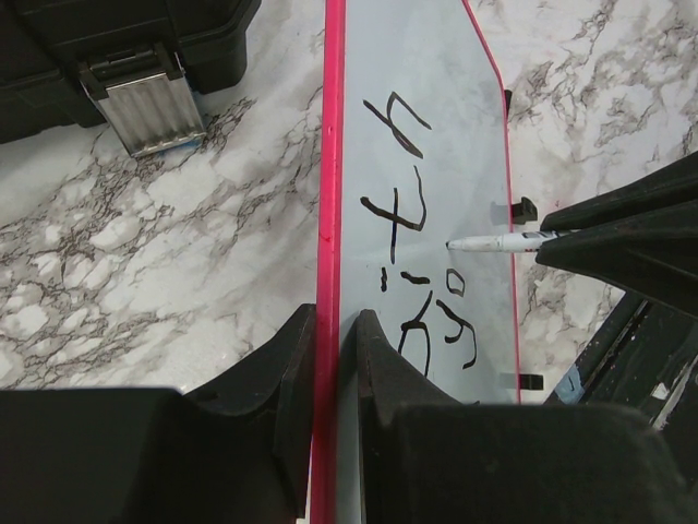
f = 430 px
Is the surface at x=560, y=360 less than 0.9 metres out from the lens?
Yes

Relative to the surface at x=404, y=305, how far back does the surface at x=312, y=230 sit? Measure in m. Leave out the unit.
0.190

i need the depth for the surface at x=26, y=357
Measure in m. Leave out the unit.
0.321

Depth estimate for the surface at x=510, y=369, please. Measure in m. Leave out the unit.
0.332

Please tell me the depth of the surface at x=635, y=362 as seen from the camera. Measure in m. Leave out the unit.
0.400

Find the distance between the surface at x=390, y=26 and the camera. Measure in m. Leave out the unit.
0.192

